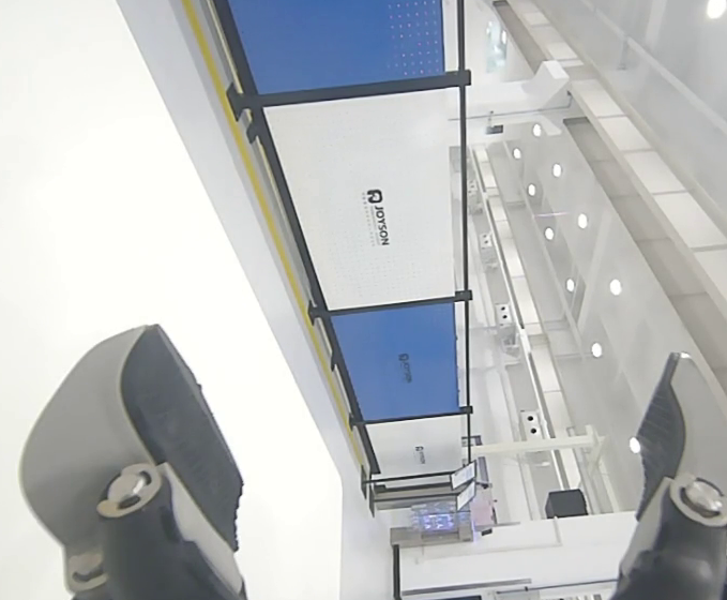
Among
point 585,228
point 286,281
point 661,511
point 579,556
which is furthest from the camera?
point 585,228

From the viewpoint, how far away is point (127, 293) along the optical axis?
0.337 metres

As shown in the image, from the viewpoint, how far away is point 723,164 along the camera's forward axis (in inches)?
137.67

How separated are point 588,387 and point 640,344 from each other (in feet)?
2.951

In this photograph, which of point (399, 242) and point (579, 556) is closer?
point (399, 242)

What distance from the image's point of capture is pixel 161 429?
0.094 meters

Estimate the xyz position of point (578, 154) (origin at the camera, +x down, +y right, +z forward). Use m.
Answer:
(-1.605, 2.419, 5.048)

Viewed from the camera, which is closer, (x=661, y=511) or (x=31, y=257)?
(x=661, y=511)

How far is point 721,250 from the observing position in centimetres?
342.7

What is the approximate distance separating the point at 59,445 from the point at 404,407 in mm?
2750

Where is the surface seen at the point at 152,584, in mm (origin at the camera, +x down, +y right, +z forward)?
(39, -29, 69)

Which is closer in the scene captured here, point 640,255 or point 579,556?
point 579,556

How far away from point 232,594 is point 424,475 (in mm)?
3687

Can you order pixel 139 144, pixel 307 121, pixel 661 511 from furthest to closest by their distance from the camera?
pixel 307 121, pixel 139 144, pixel 661 511

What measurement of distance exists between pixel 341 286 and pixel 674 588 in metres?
2.179

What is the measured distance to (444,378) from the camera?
2557 mm

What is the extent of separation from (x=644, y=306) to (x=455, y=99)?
129.58 inches

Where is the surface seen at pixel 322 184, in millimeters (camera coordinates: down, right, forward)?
(-461, -146, 1933)

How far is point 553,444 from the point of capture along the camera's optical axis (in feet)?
14.399

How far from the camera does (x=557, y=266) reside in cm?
547.8

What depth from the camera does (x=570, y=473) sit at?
4.409 metres

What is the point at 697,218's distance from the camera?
365.4 cm

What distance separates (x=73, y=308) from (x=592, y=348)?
527.7 centimetres
